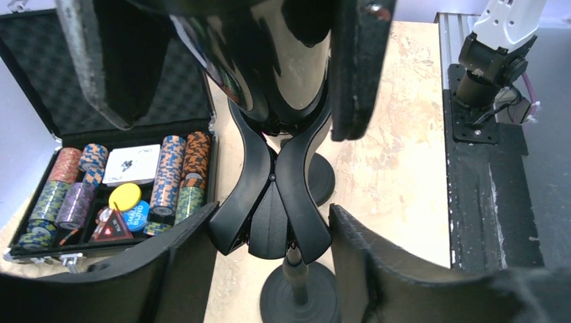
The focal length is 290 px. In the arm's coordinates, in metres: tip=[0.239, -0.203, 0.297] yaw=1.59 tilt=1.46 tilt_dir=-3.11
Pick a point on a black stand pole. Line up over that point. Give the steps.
Black stand pole: pixel (298, 297)
Where the gripper would land: (274, 211)
Offset right in the picture ≈ -0.009 m, ignoring height (the point only appears right of the landing spot because of the viewpoint)
Offset up in the picture ≈ 0.007 m, ignoring height (the point only appears below the landing spot because of the viewpoint)
Picture right, in the arm's axes = (cos(yaw), sin(yaw)) = (cos(1.59), sin(1.59)) = (-0.019, 1.000)
Picture up, in the arm's axes = (-sin(yaw), cos(yaw)) = (-1.000, -0.019)
Move = offset right * picture right + offset up * picture up = -0.009 * (-0.019, 1.000) + 0.007 * (-1.000, -0.019) = (-0.007, -0.009) m
Goal = tip + move = (0.239, -0.203) + (-0.007, -0.009) = (0.232, -0.212) m
Distance to move = sqrt((-0.007)^2 + (-0.009)^2) = 0.011 m
Lined up before the move (within 0.02 m)? 0.011 < 0.02, so yes
